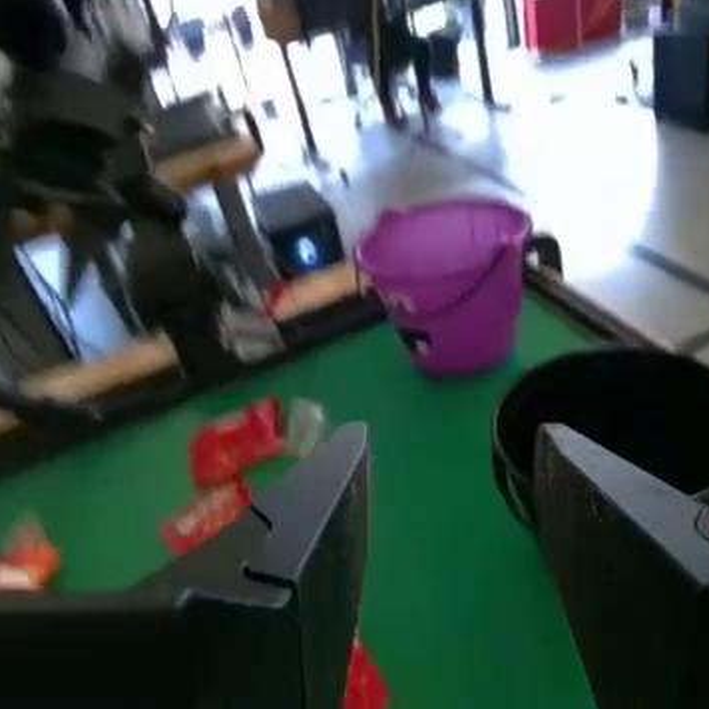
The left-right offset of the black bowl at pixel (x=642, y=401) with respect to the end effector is 14.6 cm to the right.
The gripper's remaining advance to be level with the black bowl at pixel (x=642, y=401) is 30.2 cm.
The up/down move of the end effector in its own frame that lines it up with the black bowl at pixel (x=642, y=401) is 12.9 cm down.
